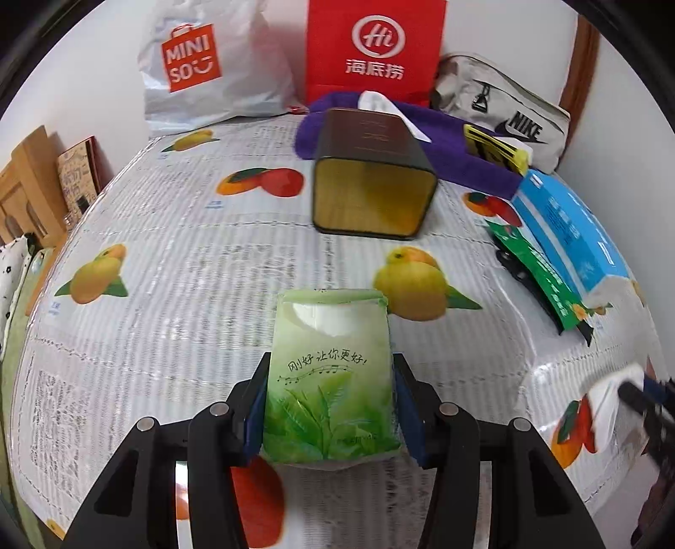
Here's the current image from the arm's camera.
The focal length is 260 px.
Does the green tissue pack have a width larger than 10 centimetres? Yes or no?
No
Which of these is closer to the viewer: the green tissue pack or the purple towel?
The green tissue pack
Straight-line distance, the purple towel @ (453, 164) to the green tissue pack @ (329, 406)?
27.2 centimetres
